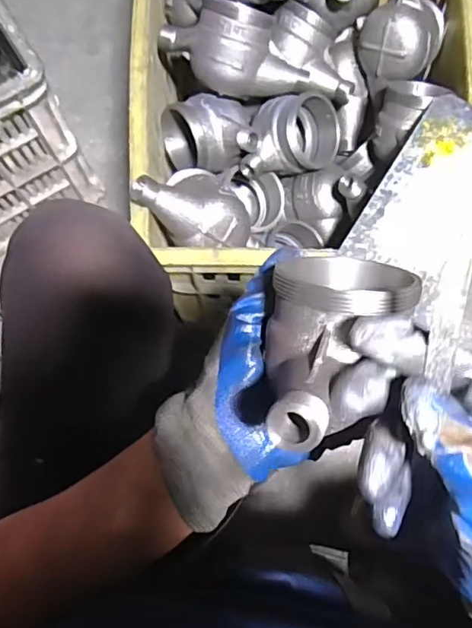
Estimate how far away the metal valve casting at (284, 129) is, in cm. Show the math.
Endpoints: (249, 135), (340, 135)
Physical size ≈ 10.5 cm
Size in pixels = 340 - 249 = 91 px
Focal length ≈ 540 px
Distance from the camera = focal length × physical size / size in pixels = 540 × 10.5 / 91 = 62.3 cm
